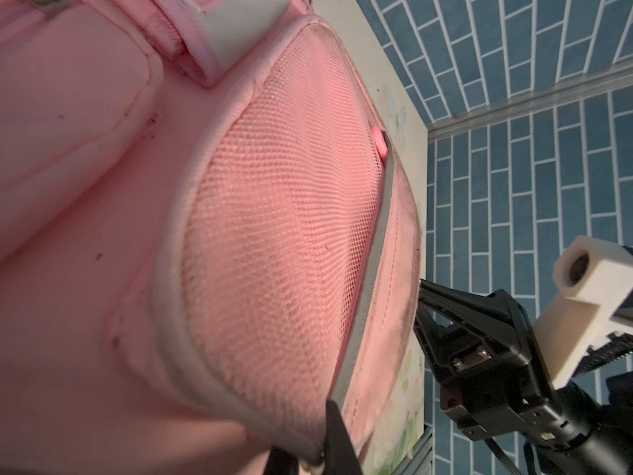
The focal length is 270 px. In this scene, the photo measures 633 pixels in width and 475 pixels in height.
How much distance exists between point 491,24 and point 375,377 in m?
0.61

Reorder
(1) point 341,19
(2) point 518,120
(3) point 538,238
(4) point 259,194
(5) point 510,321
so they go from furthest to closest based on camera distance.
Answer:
(2) point 518,120
(3) point 538,238
(1) point 341,19
(5) point 510,321
(4) point 259,194

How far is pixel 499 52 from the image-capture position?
1.812ft

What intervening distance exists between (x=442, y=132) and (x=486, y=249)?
1.053 ft

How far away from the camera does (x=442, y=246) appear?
0.72 meters

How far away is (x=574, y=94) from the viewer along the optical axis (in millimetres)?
608

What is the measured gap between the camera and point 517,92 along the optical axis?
0.65 meters

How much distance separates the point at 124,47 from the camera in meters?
0.11

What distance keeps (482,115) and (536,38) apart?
0.625ft

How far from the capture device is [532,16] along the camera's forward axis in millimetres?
487

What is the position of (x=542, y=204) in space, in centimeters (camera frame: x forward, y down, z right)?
(61.7, -6.7, 50.5)

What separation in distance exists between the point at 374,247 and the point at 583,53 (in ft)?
2.28

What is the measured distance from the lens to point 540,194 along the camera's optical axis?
0.62 metres

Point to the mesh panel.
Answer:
[276, 247]

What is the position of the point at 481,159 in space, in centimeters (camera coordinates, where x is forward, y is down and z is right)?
(71.0, -18.2, 42.2)

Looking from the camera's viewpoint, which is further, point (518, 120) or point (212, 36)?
point (518, 120)

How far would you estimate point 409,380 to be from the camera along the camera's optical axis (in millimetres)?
536

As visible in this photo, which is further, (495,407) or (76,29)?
(495,407)
